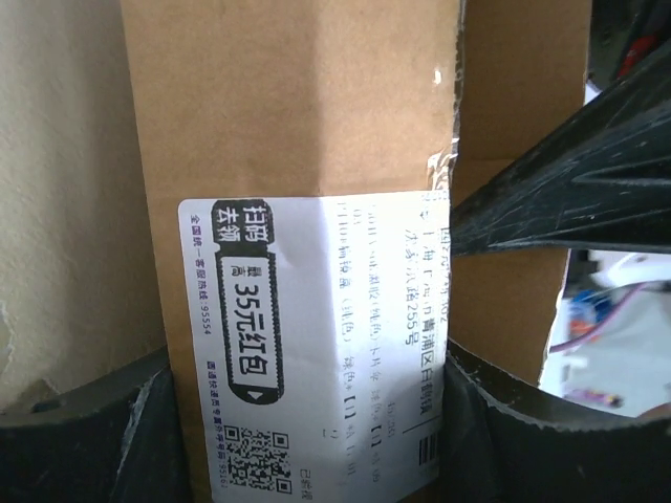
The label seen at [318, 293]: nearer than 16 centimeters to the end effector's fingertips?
yes

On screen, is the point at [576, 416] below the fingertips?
yes

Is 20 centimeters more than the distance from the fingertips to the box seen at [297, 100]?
yes

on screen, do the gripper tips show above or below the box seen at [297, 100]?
below

